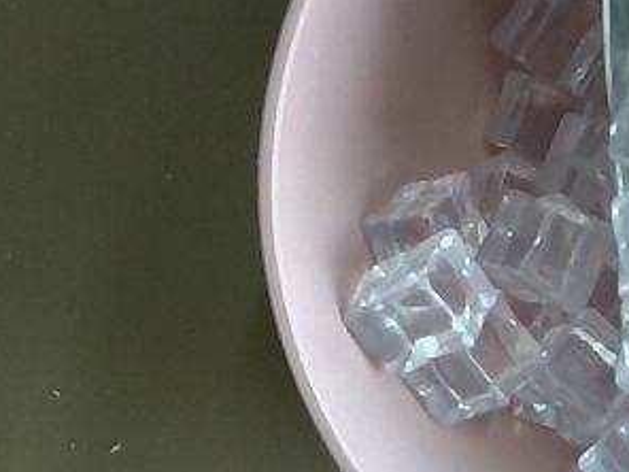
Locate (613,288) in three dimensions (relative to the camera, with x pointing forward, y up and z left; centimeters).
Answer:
(21.9, -1.2, -6.8)

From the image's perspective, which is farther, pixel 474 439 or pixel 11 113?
pixel 11 113

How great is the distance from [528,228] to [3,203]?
162 millimetres

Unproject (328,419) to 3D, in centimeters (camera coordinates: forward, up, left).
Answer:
(19.3, -3.6, -0.3)

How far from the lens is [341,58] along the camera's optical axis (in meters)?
0.205

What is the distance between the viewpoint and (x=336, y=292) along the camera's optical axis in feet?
0.712

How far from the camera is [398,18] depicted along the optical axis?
22.1 centimetres

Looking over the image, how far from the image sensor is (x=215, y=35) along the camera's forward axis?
287mm

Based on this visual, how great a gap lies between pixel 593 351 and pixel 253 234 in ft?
0.368

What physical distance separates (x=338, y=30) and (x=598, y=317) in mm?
88

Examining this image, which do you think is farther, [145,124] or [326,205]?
[145,124]

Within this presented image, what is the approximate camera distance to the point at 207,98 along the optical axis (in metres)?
0.290

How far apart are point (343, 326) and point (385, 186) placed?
0.043 metres

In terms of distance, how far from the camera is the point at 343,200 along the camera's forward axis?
0.729 ft

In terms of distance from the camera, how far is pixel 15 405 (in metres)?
0.313

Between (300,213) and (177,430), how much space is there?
0.417 feet

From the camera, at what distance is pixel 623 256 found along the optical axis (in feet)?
0.639

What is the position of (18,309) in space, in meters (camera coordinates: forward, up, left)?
(0.309, -0.022, 0.087)

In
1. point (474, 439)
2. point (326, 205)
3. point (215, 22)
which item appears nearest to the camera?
point (326, 205)

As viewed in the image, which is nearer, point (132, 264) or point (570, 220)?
point (570, 220)

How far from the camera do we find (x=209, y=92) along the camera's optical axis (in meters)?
0.289

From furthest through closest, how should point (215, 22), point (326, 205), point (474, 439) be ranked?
point (215, 22) > point (474, 439) > point (326, 205)

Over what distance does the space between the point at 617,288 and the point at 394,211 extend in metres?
0.055
